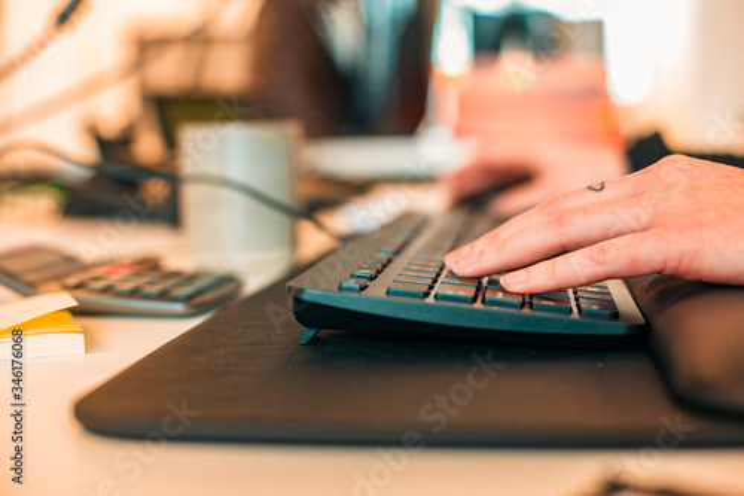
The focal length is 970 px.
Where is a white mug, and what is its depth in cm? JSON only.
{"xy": [231, 209], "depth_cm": 61.0}
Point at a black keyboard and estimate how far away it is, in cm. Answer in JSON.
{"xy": [448, 300], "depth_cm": 40.9}
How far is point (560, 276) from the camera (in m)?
0.43
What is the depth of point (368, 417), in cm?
36.0
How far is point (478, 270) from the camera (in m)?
0.44
